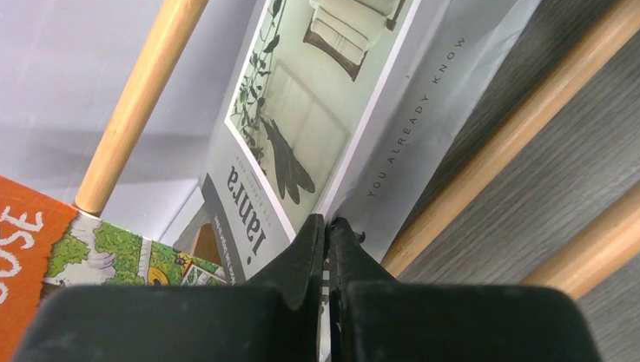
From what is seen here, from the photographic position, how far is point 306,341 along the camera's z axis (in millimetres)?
54

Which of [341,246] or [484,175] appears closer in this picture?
[341,246]

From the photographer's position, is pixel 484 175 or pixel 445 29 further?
pixel 484 175

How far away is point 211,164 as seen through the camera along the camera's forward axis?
0.672ft

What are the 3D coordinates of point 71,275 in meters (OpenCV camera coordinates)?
(-0.116, 0.044, 0.178)

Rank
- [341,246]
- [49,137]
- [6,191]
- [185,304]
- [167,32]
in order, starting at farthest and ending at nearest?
[49,137] → [6,191] → [167,32] → [341,246] → [185,304]

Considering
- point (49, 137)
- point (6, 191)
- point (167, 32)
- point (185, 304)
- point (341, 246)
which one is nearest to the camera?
point (185, 304)

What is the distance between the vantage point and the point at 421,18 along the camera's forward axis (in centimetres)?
11.0

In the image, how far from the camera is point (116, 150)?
188 mm

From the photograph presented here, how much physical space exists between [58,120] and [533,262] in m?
0.28

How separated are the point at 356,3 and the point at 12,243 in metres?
0.18

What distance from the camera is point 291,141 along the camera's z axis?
0.15 meters

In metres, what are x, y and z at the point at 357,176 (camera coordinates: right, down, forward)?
(0.013, -0.002, 0.129)

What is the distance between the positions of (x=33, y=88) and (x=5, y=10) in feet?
0.14

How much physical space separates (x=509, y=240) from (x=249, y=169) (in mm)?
149

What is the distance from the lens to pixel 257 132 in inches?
6.86

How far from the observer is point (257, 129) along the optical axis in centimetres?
17.4

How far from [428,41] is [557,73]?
85mm

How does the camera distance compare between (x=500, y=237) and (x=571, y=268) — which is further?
(x=500, y=237)

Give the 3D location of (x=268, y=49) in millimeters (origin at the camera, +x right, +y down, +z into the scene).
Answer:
(-23, -60, 171)

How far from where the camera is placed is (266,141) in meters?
0.17

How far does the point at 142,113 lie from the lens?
18.0cm

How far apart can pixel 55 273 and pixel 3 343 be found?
34mm
